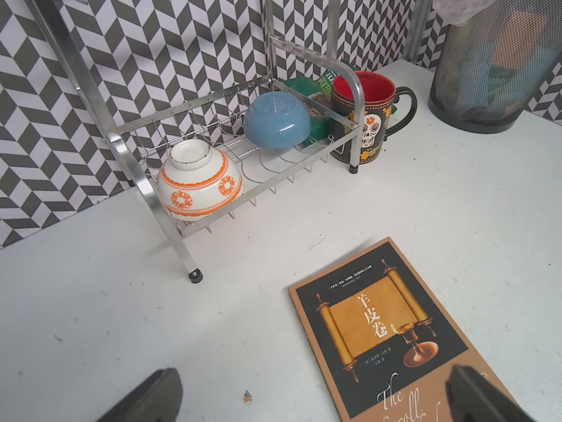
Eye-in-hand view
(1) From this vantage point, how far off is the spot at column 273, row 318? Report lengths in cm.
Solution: 33
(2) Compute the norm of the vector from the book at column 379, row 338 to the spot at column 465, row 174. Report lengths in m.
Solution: 0.32
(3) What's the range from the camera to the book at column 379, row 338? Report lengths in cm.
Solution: 31
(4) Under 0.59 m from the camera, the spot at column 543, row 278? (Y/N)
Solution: Y.
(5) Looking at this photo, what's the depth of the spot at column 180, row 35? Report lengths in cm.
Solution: 45
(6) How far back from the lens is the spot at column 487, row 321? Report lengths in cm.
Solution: 32
